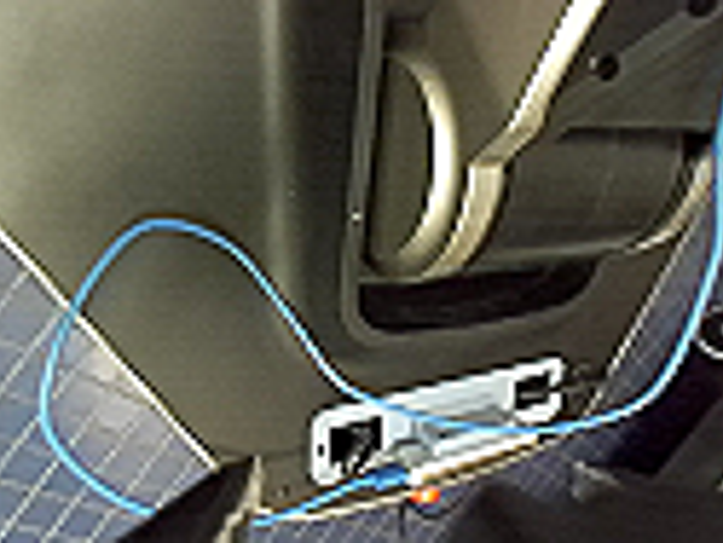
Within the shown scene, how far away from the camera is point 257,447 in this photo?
30.7cm

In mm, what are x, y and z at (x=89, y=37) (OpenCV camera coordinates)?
(-118, -102, 216)

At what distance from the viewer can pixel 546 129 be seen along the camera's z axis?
0.204 m

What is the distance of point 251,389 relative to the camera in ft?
0.968

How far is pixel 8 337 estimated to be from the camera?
1.686ft

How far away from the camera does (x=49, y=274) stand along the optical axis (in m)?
0.226

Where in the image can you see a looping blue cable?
(159,228)

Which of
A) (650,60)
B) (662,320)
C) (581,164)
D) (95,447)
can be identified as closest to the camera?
(650,60)

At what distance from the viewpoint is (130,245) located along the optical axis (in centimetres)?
24.2

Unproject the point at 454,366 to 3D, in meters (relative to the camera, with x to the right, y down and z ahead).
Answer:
(0.064, 0.067, 0.369)

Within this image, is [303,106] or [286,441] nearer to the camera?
[303,106]

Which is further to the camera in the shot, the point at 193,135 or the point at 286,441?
the point at 286,441

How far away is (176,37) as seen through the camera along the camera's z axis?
0.765ft

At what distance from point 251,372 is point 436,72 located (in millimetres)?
184

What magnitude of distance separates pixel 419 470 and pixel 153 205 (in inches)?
9.01

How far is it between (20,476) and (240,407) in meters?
0.455

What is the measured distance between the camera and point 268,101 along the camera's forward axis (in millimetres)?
259

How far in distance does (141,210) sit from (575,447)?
1175 mm
